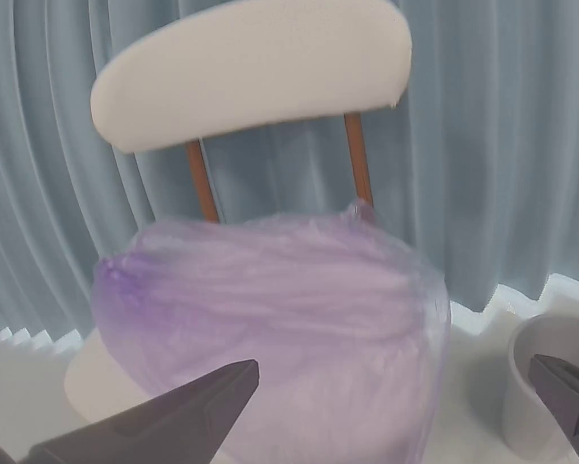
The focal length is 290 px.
far object the point at column 494, row 68 vs the point at column 422, row 242 = the point at column 422, row 242
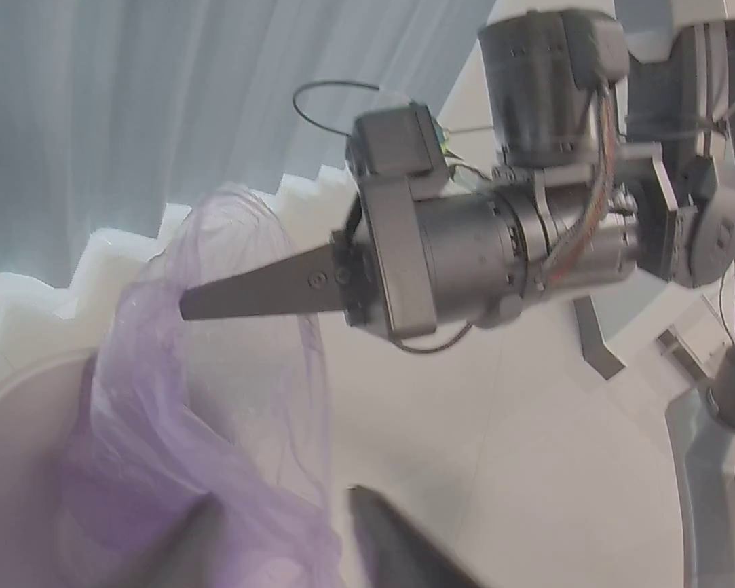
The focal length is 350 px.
far object the point at column 64, row 214 vs the point at column 215, row 5 = the point at column 215, row 5
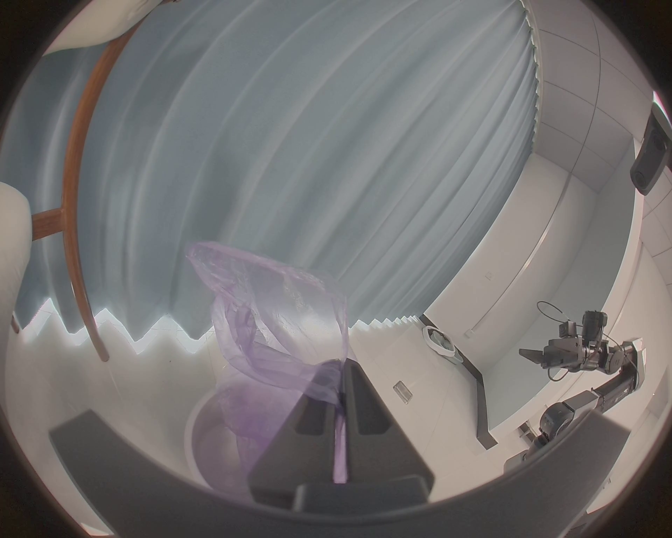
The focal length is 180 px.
far object the point at column 495, row 339 vs the point at column 184, row 273 = the point at column 495, row 339
